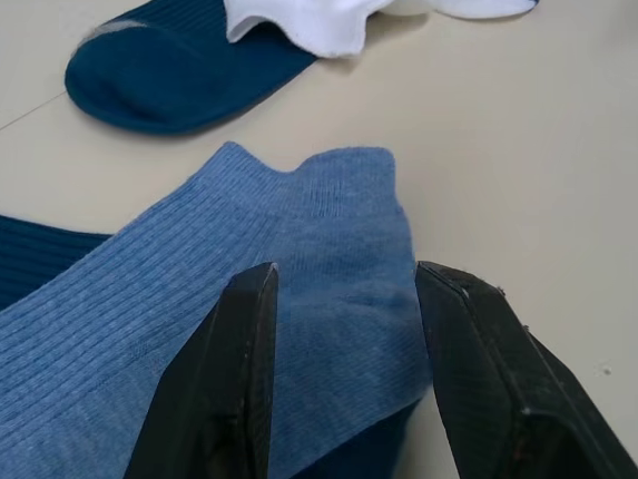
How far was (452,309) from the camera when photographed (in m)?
0.08

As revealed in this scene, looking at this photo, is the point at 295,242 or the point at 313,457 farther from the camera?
the point at 295,242

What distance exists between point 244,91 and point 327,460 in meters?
0.13

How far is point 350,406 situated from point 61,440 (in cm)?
6.2

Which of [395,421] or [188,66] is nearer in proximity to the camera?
[395,421]

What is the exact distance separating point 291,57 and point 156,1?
0.07 m

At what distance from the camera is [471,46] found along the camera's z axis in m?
0.20

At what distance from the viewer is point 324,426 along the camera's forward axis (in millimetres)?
93

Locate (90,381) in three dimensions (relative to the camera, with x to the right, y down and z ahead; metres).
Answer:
(-0.053, 0.033, 0.101)

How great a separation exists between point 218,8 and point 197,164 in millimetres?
87

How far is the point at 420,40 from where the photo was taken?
0.20 m

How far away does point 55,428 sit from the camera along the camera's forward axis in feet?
0.31

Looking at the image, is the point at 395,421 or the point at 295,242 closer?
the point at 395,421

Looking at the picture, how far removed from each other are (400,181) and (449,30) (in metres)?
0.10

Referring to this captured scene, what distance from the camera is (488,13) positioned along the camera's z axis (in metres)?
0.21

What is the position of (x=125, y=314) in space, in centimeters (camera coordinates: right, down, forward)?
(-4.9, 1.9, 11.1)

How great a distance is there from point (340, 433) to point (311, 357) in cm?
1.7

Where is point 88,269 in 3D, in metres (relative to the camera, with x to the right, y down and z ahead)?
(-0.064, 0.008, 0.121)

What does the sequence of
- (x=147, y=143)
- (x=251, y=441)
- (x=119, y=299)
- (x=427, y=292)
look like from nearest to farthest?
(x=251, y=441), (x=427, y=292), (x=119, y=299), (x=147, y=143)

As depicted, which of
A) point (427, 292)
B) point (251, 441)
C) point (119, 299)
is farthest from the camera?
point (119, 299)

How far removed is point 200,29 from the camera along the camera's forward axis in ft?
0.60

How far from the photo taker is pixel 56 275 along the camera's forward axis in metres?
0.12

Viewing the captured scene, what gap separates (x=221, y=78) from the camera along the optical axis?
0.17 metres
